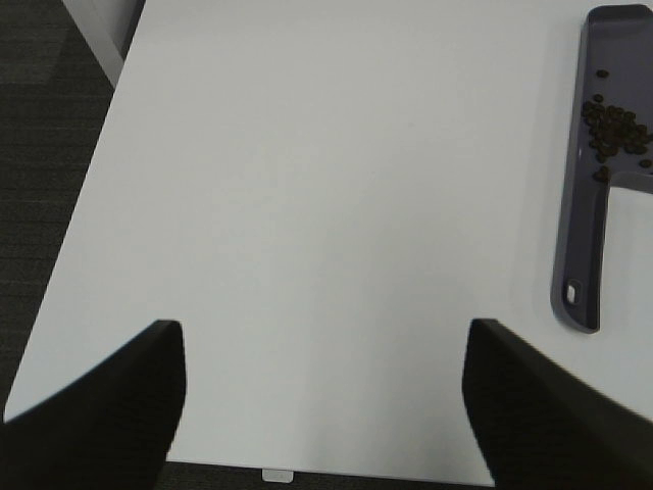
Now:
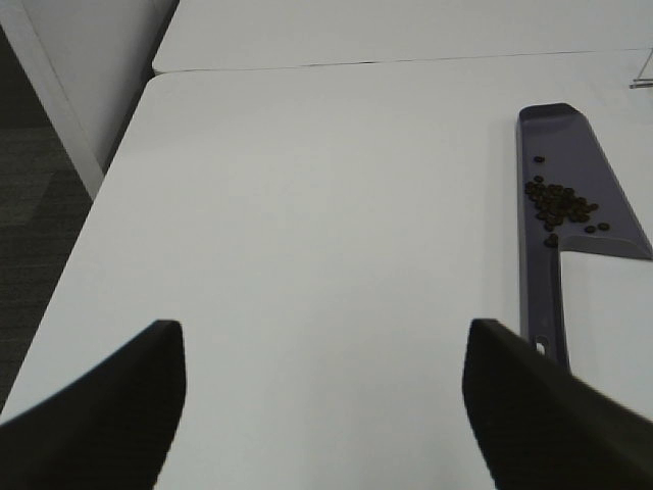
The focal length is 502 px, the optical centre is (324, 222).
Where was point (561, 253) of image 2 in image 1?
[611, 189]
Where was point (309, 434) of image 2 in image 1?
[331, 356]
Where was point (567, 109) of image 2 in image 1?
[643, 11]
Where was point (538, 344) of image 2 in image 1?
[570, 287]
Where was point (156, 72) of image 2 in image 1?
out of view
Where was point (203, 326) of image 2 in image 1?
[230, 241]
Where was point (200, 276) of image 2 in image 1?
[226, 187]
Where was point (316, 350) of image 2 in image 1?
[342, 275]
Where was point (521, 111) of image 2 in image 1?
[591, 11]
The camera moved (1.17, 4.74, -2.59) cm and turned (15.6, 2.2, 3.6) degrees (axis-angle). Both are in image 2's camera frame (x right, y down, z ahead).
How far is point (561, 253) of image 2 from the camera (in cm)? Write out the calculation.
Same point in image 1: (611, 189)
Lens distortion: small
Corrected for the turn = (611, 189) rotated by (-15.6, -2.2, -3.6) degrees = (592, 309)
Disparity in y = 309 - 253 = 56 px
Pixels from centre = 309 - 222 = 87 px
Depth = (focal length × move down - pixels from centre × move ahead) / disparity = (502 × 4.74 - 87 × (-2.59)) / 56 = (2379.48 - (-225.33)) / 56 = 2604.81 / 56 = 46.5 cm
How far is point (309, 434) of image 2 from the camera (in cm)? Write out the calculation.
Same point in image 1: (331, 356)
Lens distortion: small
Corrected for the turn = (331, 356) rotated by (-15.6, -2.2, -3.6) degrees = (325, 518)
Disparity in y = 518 - 434 = 84 px
Pixels from centre = 518 - 222 = 296 px
Depth = (focal length × move down - pixels from centre × move ahead) / disparity = (502 × 4.74 - 296 × (-2.59)) / 84 = (2379.48 - (-766.64)) / 84 = 3146.12 / 84 = 37.5 cm
